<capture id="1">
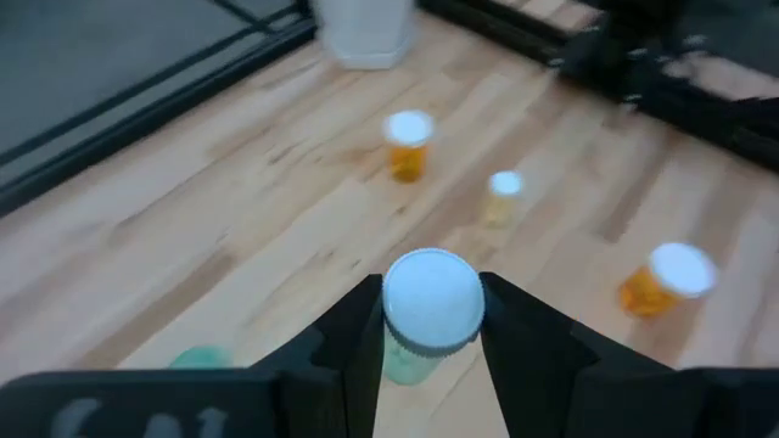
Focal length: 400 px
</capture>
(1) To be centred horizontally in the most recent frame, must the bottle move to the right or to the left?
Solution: left
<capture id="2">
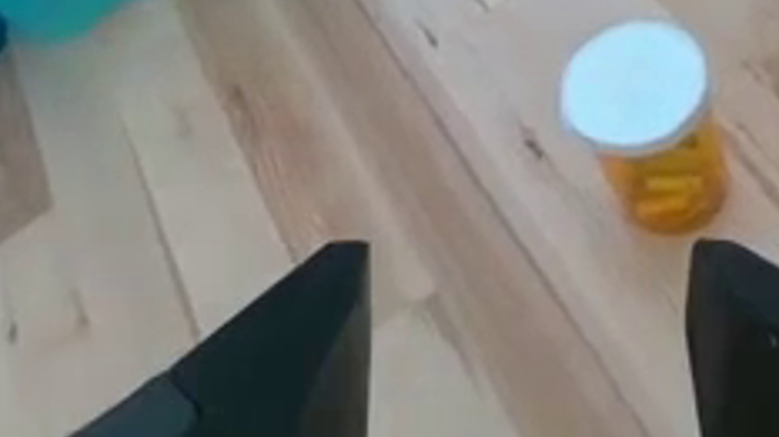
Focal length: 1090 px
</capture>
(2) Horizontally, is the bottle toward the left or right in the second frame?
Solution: right
